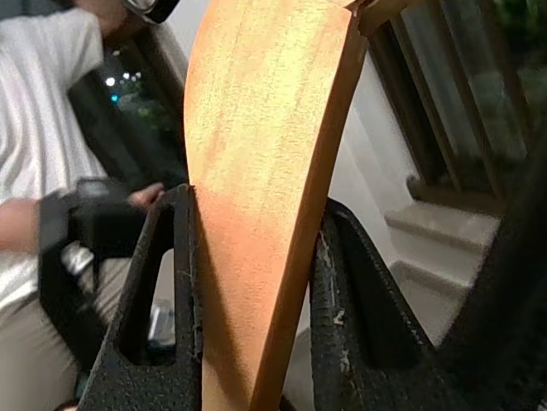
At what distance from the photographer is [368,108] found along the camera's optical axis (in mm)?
1553

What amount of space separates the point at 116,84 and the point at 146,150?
0.194 metres

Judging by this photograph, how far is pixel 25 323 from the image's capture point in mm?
853

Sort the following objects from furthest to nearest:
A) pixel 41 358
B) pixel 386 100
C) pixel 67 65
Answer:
pixel 386 100
pixel 67 65
pixel 41 358

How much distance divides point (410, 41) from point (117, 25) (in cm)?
68.1

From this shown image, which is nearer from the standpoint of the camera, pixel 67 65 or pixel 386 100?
pixel 67 65

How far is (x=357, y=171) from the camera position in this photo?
5.207 ft

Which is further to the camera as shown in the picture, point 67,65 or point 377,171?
point 377,171

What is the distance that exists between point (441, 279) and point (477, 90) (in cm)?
56.9

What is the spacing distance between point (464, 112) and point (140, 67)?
0.792 metres

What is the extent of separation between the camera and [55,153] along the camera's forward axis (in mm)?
986

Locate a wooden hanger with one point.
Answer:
(268, 137)

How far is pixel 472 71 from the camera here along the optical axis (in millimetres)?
1188

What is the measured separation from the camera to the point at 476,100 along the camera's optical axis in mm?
1233

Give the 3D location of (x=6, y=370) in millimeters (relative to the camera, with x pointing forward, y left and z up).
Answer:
(778, 418, -258)

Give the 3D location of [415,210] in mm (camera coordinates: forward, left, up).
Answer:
(1618, -402, -17)

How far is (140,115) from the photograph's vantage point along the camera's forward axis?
140.9 centimetres

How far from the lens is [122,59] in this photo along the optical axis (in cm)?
134.0
